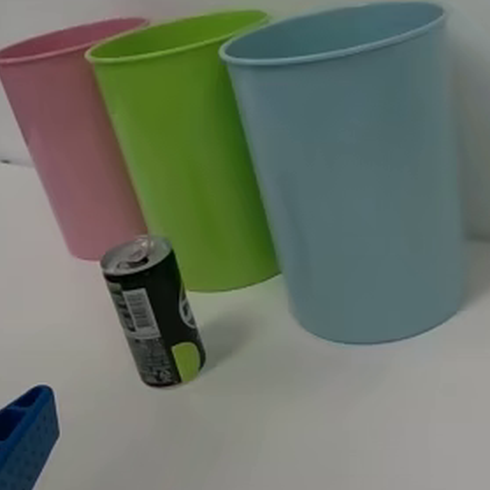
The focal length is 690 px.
- the can at (155, 313) tip-to-tip length (inches): 4
- range to the can at (155, 313) (inches): 19
- the can at (155, 313) measured width (inches): 2
